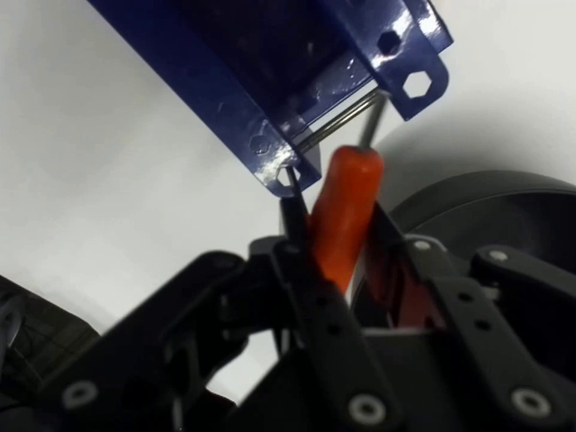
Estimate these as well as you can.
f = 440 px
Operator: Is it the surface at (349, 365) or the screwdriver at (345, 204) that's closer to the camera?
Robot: The surface at (349, 365)
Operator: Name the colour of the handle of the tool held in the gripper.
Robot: Orange-red
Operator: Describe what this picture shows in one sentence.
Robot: A black robotic gripper holds an orange-handled tool with a metal shaft near a blue metal part with holes, above a white surface with a round black object on it.
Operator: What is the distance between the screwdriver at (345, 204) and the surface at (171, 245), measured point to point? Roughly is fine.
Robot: 254 mm
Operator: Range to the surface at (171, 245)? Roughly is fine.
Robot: 368 mm
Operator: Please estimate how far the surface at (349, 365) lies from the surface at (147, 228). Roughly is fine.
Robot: 317 mm
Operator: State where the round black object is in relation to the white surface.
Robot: The round black object is on the white surface.
